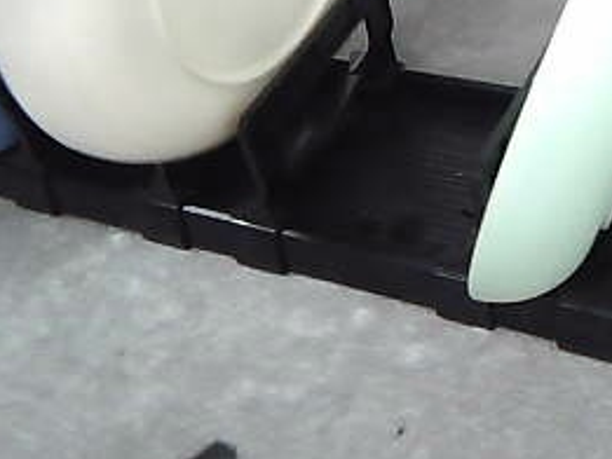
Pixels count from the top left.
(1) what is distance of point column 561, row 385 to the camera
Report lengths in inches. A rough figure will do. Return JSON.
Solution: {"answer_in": 14}
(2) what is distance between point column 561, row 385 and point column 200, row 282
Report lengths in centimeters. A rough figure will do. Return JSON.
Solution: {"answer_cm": 16}
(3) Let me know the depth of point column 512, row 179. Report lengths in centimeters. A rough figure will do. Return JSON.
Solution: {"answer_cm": 26}
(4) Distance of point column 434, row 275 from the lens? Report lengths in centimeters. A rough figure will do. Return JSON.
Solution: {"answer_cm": 38}
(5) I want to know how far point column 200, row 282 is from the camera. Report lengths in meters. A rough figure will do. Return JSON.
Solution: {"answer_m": 0.44}
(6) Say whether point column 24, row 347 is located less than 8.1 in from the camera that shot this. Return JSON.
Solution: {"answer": false}
